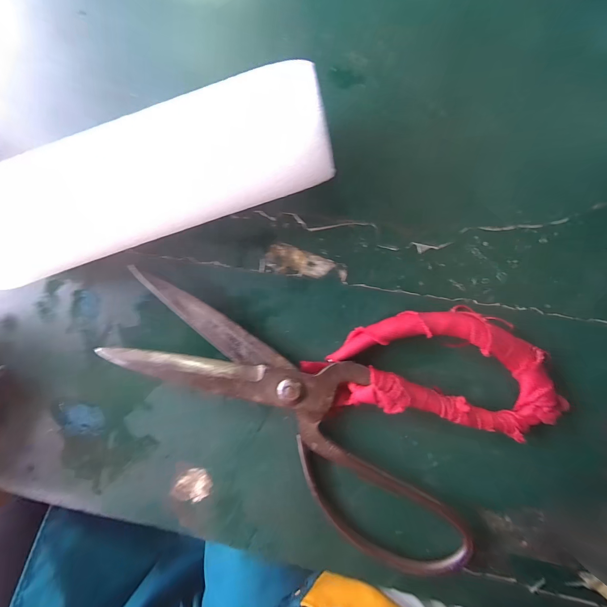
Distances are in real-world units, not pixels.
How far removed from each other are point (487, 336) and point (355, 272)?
0.064 meters

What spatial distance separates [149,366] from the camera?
0.442 ft

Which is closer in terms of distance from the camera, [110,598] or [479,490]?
[479,490]

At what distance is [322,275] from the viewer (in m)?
0.140

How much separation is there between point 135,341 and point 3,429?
0.091 metres

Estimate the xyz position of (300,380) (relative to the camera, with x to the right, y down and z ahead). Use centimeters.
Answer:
(-0.2, 3.6, 13.3)

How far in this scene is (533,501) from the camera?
0.457ft

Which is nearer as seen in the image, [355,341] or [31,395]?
[355,341]

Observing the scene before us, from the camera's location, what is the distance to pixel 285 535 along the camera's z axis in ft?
0.487

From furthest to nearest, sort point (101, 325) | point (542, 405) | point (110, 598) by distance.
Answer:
point (110, 598) > point (101, 325) > point (542, 405)

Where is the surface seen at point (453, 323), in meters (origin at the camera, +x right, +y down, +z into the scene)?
(0.066, 0.009, 0.126)

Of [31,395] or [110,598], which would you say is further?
[110,598]

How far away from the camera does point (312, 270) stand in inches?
5.53

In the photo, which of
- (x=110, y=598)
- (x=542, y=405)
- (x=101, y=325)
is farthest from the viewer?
(x=110, y=598)

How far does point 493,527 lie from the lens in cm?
14.1

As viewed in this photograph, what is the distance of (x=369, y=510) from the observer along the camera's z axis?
0.146 m

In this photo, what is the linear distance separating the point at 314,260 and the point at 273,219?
28 mm

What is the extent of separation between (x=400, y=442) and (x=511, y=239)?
11.1 cm

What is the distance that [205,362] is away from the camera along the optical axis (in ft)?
0.442

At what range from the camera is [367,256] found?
0.138m

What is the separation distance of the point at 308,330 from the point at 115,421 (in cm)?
11.4

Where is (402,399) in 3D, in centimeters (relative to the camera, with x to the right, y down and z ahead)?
(4.4, 4.3, 12.7)

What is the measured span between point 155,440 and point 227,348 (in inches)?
2.61
